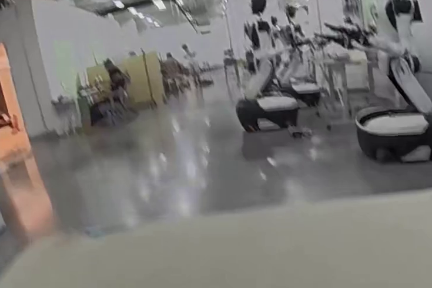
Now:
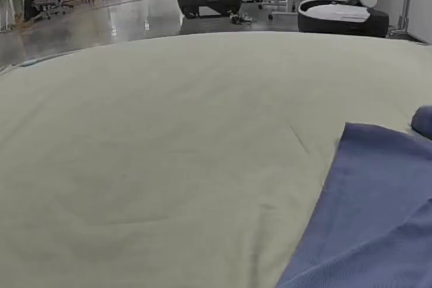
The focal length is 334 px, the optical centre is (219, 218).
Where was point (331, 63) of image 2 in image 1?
[402, 261]
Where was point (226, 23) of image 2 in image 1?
[286, 137]
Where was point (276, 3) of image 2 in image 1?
[332, 108]
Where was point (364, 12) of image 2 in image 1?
[422, 120]
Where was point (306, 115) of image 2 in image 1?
out of view
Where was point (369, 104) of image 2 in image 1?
out of view
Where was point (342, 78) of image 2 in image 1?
out of view
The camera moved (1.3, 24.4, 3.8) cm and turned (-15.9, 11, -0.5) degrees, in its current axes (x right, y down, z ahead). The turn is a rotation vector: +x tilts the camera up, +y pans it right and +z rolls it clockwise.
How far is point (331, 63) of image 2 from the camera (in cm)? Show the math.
Same point in image 1: (402, 261)
Lens distortion: too large to triangulate
Depth: about 65.2 cm
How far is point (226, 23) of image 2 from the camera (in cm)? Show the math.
Same point in image 1: (286, 137)
Lens distortion: too large to triangulate
Depth: about 313.4 cm
